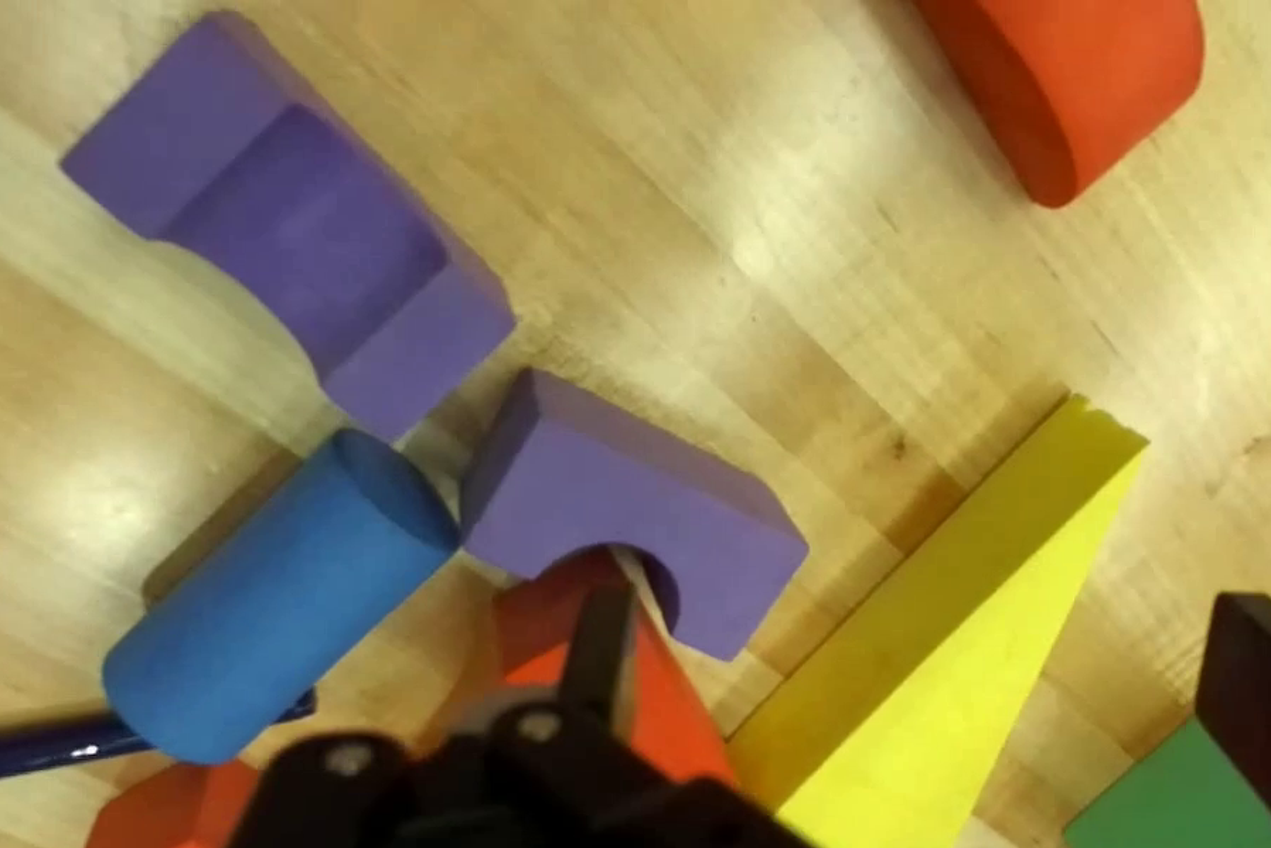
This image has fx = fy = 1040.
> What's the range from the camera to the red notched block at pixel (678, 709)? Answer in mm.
261 mm
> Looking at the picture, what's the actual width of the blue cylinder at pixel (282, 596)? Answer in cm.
3.5 cm
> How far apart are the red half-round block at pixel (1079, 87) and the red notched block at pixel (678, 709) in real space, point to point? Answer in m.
0.169 m
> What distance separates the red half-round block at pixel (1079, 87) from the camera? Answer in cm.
21.8 cm
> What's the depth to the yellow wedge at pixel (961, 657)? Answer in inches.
10.8 in
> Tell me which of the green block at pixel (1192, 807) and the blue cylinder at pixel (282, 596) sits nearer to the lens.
The blue cylinder
